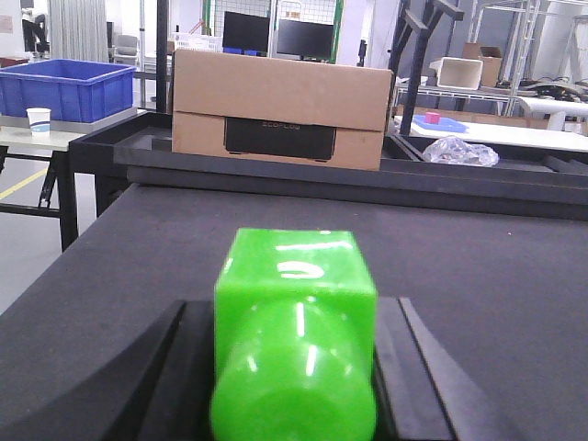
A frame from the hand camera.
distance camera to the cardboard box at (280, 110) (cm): 95.7
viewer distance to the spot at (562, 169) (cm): 184.3
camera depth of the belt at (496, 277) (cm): 73.8
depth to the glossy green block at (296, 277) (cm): 9.2
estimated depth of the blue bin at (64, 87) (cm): 144.9
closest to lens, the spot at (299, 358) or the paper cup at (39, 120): spot at (299, 358)
